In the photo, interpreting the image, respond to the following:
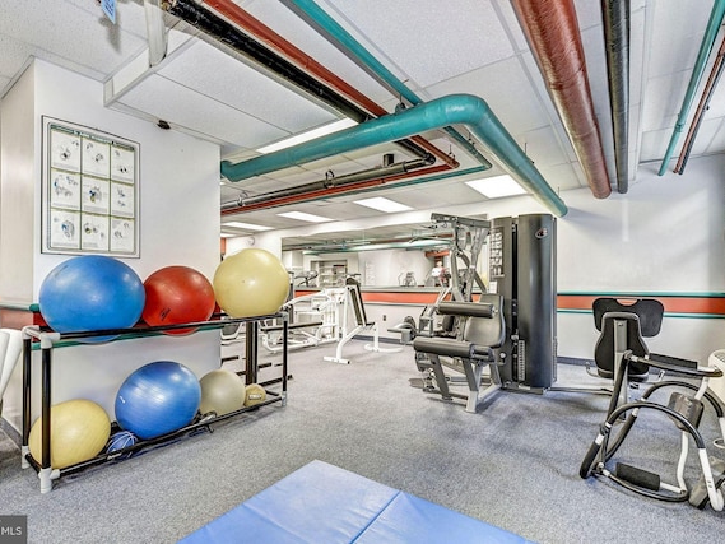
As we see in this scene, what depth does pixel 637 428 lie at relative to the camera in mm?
3202

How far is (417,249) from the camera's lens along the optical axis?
11711 mm

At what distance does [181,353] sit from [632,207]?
19.5ft

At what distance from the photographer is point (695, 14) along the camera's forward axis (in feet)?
7.14

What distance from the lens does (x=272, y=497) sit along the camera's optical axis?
4.55ft

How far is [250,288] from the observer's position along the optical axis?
286cm

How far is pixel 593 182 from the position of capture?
14.0 feet

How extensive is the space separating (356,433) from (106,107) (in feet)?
10.5

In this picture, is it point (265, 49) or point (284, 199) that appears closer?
point (265, 49)

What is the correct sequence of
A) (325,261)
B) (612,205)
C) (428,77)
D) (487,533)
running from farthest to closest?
(325,261) → (612,205) → (428,77) → (487,533)

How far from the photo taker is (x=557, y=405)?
373cm

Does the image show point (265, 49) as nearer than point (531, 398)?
Yes

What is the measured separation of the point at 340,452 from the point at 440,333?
2.16 m

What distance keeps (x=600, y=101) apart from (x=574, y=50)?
1.33 m

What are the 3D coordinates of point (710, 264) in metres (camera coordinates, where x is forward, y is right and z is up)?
(4.93, 4.36, 0.10)

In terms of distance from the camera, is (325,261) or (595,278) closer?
(595,278)

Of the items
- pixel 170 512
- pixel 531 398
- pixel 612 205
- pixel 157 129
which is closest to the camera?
pixel 170 512

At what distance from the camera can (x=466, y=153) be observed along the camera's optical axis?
4019 millimetres

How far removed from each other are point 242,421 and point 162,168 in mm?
2287

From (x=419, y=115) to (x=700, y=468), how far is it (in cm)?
293

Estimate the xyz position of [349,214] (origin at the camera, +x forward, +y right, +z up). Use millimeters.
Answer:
(7749, -279, 1184)

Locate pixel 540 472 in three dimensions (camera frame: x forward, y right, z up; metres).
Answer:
(2.42, 1.12, -1.26)

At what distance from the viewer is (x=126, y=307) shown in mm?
2214
